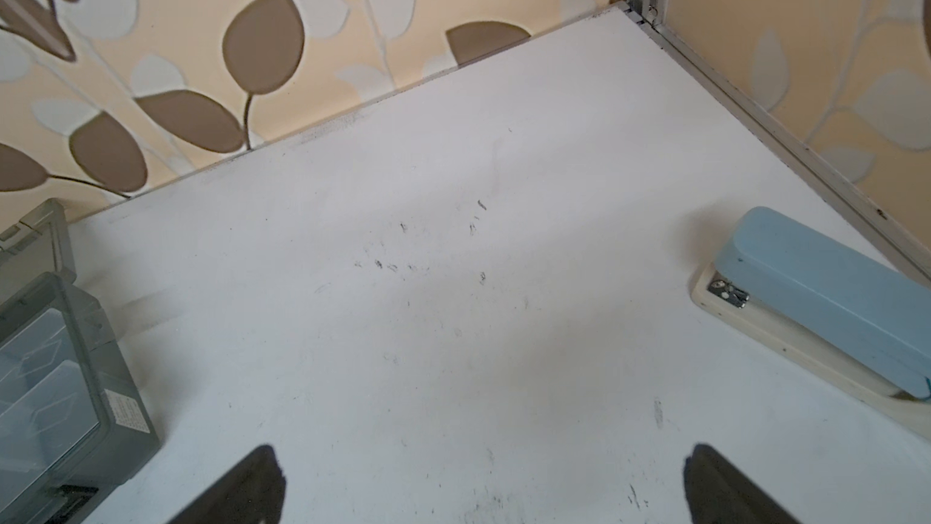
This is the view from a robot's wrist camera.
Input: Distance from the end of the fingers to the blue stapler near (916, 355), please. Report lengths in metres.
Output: 0.215 m, roughly.
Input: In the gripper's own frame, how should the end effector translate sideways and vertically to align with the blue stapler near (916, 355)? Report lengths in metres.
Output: It's 0.195 m to the right and 0.038 m down.
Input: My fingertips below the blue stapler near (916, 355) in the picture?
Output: Yes.
